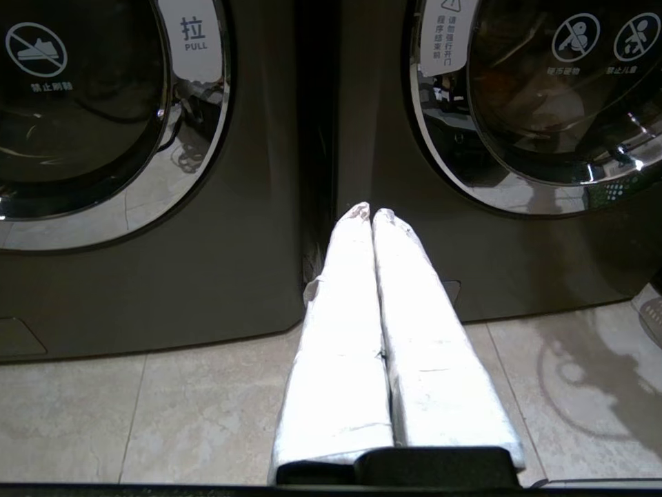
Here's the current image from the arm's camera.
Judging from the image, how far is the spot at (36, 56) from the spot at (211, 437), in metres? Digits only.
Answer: 0.600
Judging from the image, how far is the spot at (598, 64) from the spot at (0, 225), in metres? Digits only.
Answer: 0.786
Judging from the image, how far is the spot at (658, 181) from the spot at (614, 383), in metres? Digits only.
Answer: 0.376
